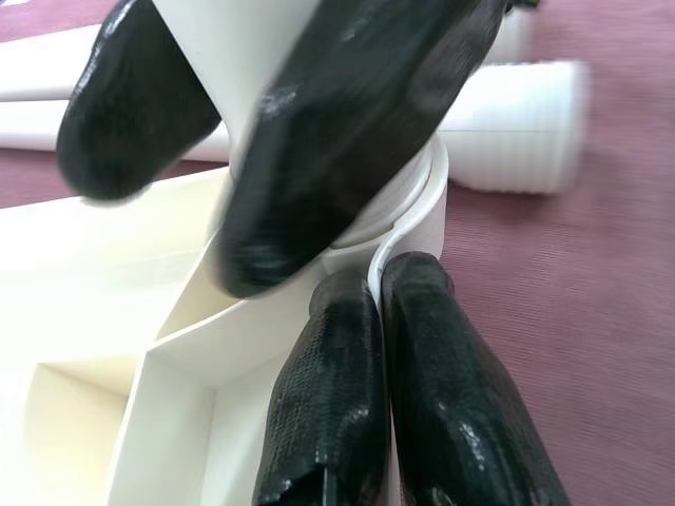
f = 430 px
Weighing the surface at <400, 292> against the surface at <618, 63> for camera distance, the nearer is the surface at <400, 292>.
The distance from the camera to the surface at <463, 249> comes out to 7 inches.
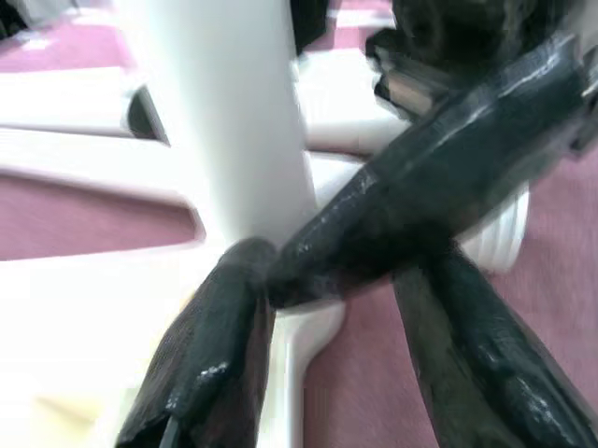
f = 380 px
Weighing the surface at <547, 284> against the surface at <78, 238> for camera distance, the nearer is the surface at <547, 284>.
The distance from the camera to the surface at <262, 286> comes out to 3 inches.
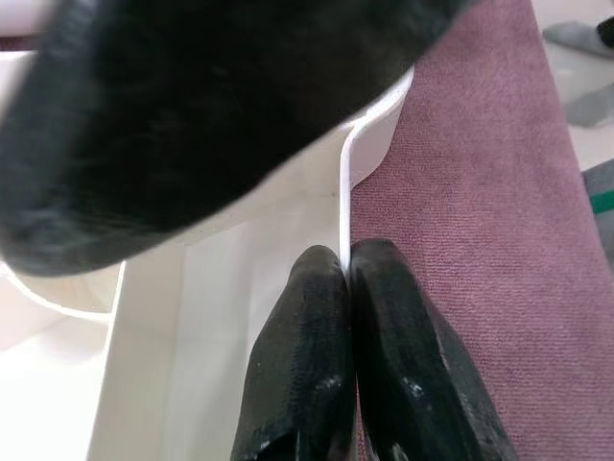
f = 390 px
Weighing the surface at <109, 33> against the surface at <588, 371> for camera distance, the nearer is the surface at <109, 33>.
The distance from the camera to the surface at <100, 27> comes out to 3 inches.
